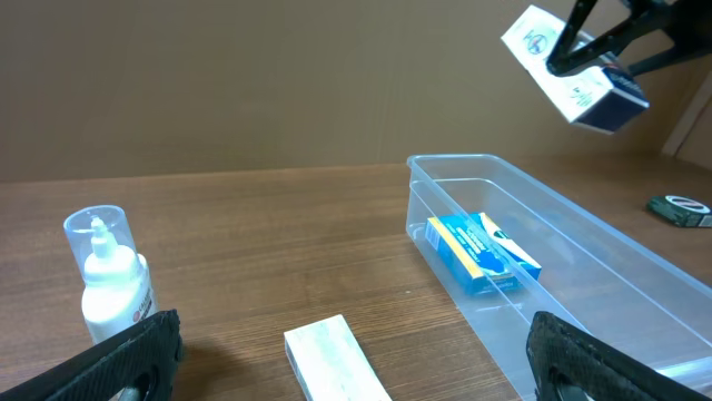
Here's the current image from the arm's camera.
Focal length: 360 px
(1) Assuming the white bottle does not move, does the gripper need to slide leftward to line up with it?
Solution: yes
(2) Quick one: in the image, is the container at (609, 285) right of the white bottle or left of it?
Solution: right
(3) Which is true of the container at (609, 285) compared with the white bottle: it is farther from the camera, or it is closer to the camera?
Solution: farther
